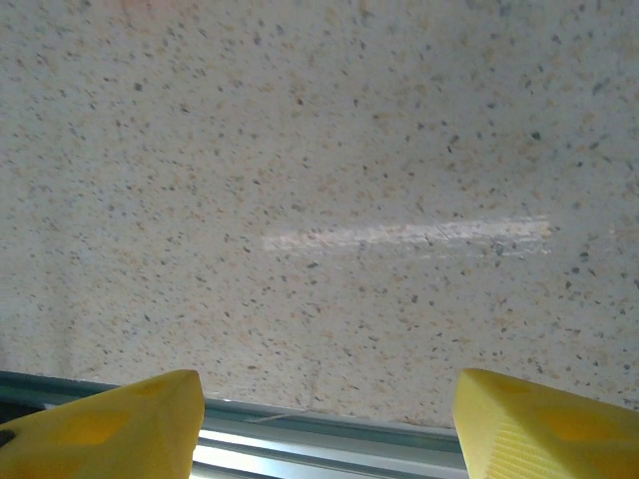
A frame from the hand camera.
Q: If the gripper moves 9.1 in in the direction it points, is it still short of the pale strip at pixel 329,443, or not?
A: No.
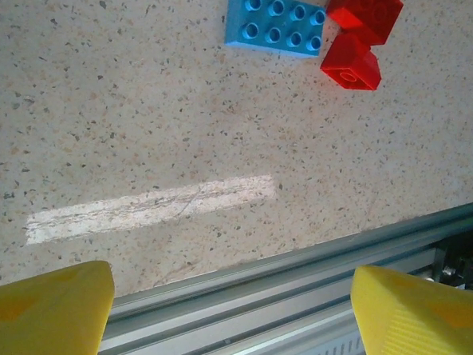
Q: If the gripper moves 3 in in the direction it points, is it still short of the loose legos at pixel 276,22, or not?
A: Yes.
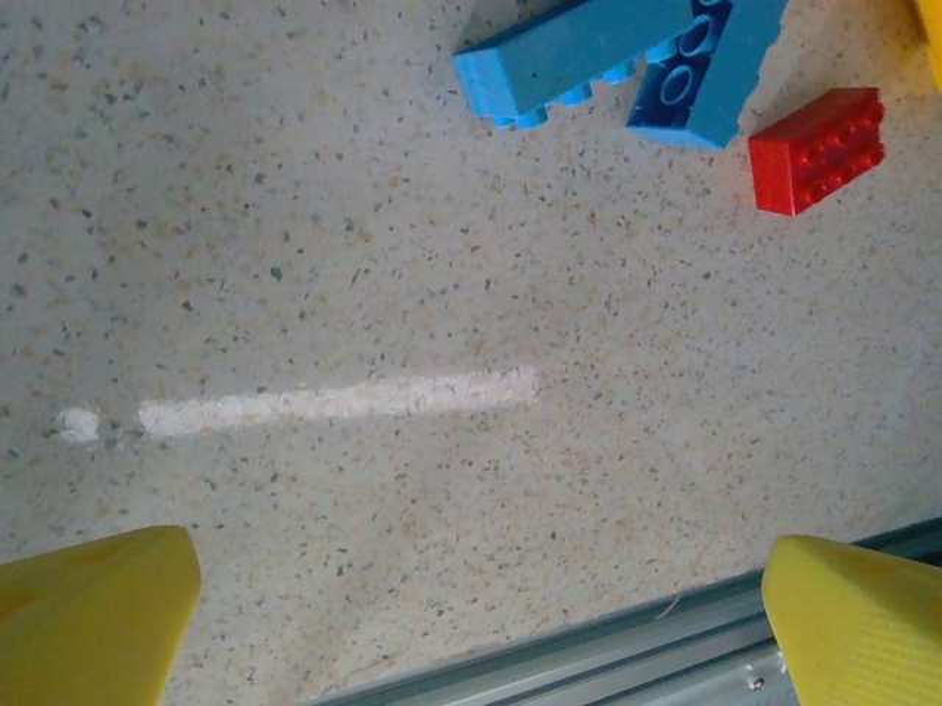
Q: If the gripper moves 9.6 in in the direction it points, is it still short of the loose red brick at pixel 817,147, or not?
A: No.
